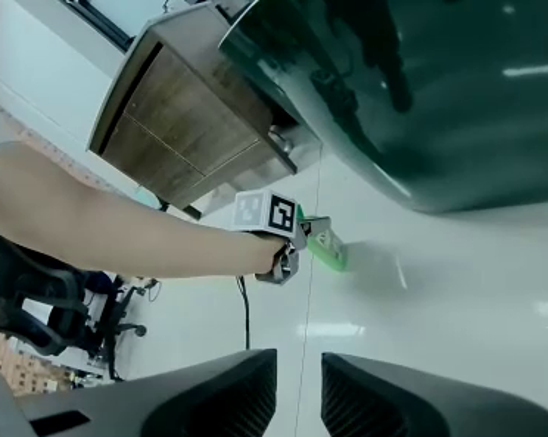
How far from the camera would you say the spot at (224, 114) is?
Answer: Approximately 29.7 inches.
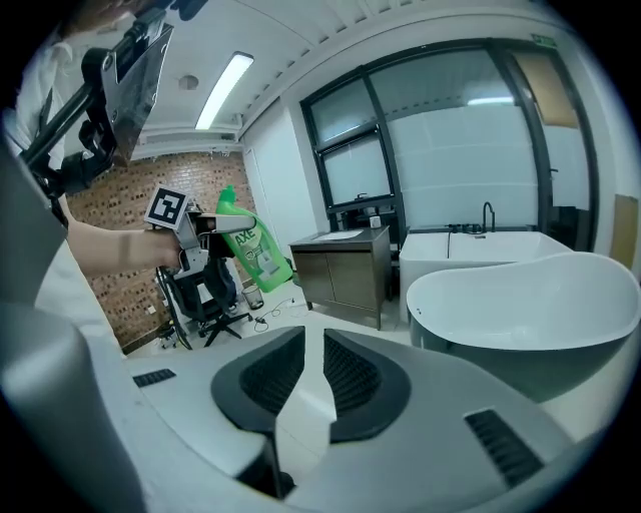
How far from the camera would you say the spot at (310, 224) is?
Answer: Approximately 74.9 inches.
